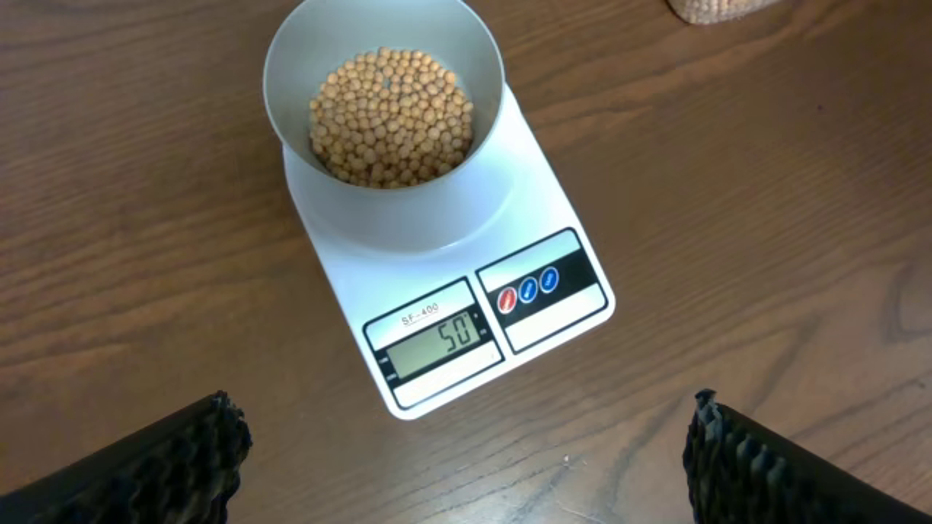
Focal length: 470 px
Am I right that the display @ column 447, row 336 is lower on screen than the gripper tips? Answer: Nope.
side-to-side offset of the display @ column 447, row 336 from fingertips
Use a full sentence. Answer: The lateral move that lines the hand up with the display @ column 447, row 336 is 12mm to the left.
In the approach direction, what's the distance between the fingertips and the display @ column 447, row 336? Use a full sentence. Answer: The approach-axis offset between the TCP and the display @ column 447, row 336 is 160mm.
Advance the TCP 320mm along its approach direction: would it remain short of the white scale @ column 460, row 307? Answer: nope
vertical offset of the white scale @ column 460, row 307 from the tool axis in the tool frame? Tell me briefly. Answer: You'd move 75mm down.
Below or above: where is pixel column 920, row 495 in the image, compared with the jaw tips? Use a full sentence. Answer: Pixel column 920, row 495 appears below the jaw tips in the image.
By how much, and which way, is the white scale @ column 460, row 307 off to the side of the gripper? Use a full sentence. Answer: The side offset from the fingertips to the white scale @ column 460, row 307 works out to 5mm to the left.
